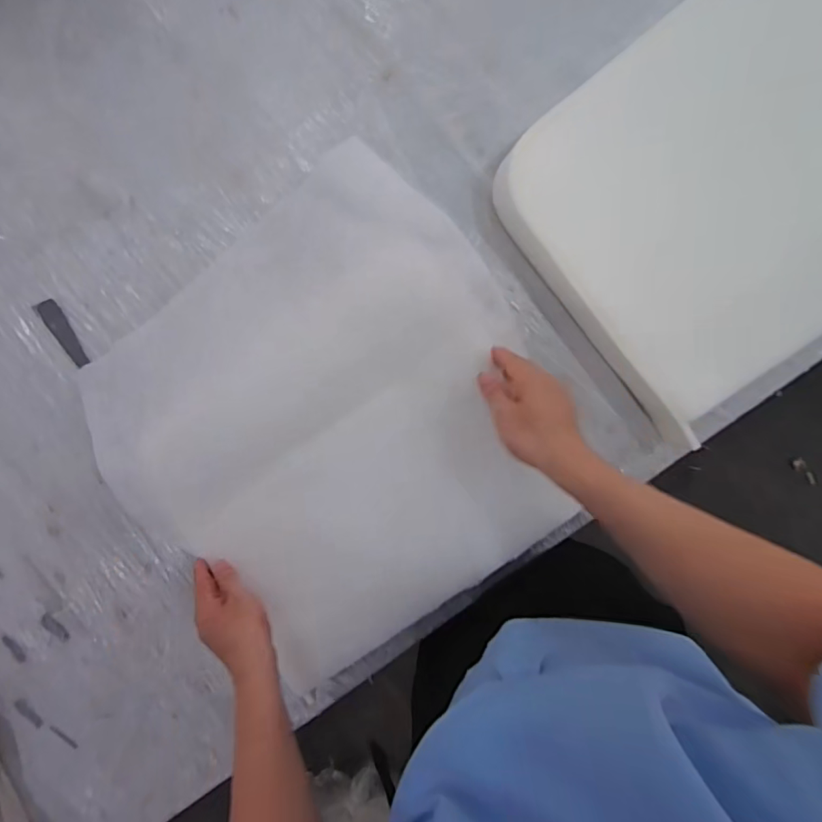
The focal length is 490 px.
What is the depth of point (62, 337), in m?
0.677
